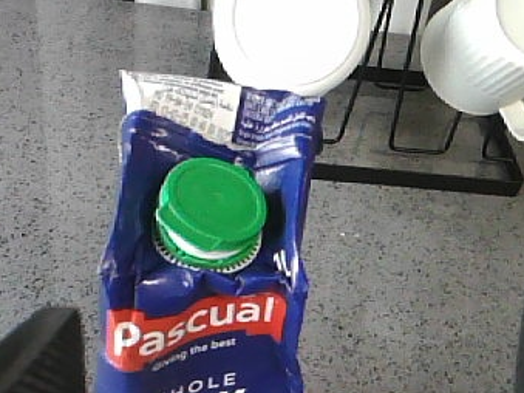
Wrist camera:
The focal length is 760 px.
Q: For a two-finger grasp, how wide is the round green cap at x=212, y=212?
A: 29 millimeters
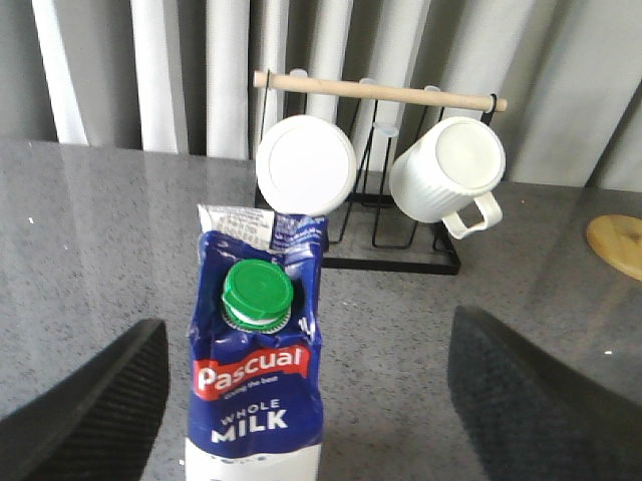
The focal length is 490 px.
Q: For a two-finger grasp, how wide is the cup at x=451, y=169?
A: 111 millimeters
